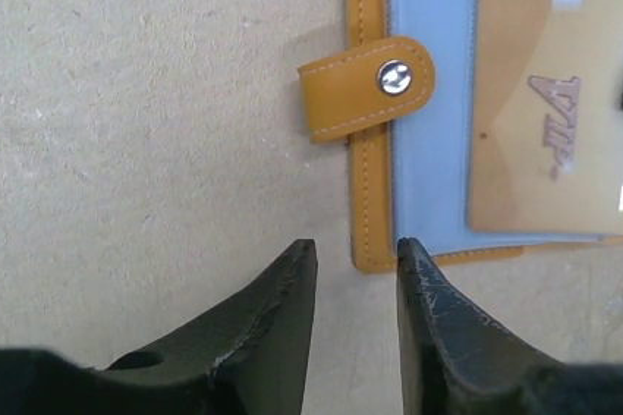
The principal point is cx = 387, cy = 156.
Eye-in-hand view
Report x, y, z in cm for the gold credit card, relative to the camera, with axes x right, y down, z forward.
5.5, -4.1, 17.4
